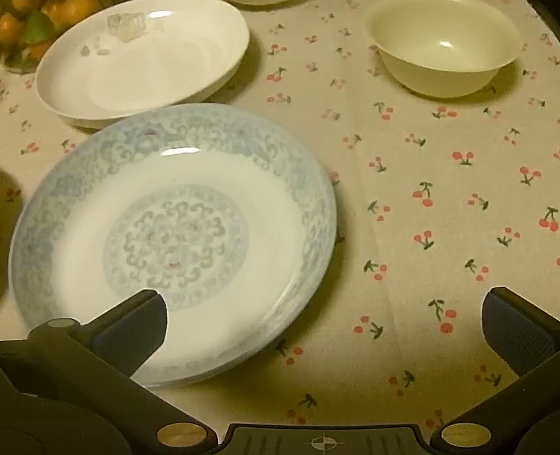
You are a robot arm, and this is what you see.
Checking: how far is the cherry-print tablecloth at 486,196 from my camera right now? Give it in inches. Number only.
Answer: 10.5
Estimate how far from the lens pixel 231,261 is. Give it in inches. Number only.
Answer: 9.9
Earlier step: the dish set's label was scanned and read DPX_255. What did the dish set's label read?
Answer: DPX_255
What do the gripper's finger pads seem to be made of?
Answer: They seem to be made of dark, ribbed rubber.
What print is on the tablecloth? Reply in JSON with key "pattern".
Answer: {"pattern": "red cherries with green leaves"}
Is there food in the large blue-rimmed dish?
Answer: No, the large blue-rimmed dish is empty.
